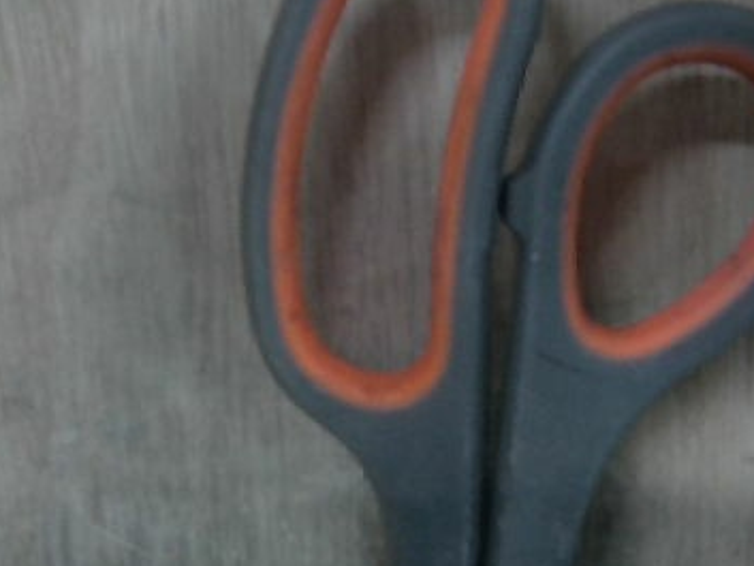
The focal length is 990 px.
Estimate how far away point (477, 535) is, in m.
0.14
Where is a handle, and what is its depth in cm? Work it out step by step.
Location: (409, 423)
Edges: (244, 230), (486, 259)
Apparent size = sqrt((486 - 244)^2 + (259 - 230)^2) = 244 px
Real size ≈ 3.3 cm
Depth = focal length * real size / apparent size = 990 * 3.3 / 244 = 13.4 cm
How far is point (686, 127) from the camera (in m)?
0.14
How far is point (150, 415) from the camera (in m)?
0.15
